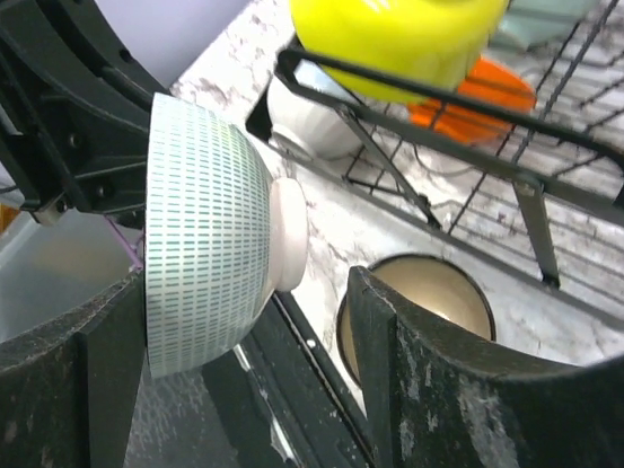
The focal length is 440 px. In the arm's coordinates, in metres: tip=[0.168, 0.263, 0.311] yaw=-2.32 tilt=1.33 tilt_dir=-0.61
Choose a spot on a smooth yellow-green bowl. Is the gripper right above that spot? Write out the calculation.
Smooth yellow-green bowl: pixel (407, 10)
Where the gripper would land: (254, 275)
Gap right in the image ~ 0.060 m
Gap up in the image ~ 0.115 m
Image right, in the arm's axes = (cos(yaw), sin(yaw)) = (cos(-2.32), sin(-2.32)) = (-0.681, -0.732)
Image up, in the arm's axes = (-sin(yaw), cos(yaw)) = (0.732, -0.681)
Move = gap right * image right + gap up * image up = 0.060 * (-0.681, -0.732) + 0.115 * (0.732, -0.681) = (0.043, -0.122) m
New position = tip + move = (0.168, 0.263) + (0.043, -0.122) = (0.211, 0.141) m
Distance to move = sqrt(0.043**2 + (-0.122)**2) = 0.129 m
Lined up (within 0.02 m)? 0.129 >= 0.02, so no
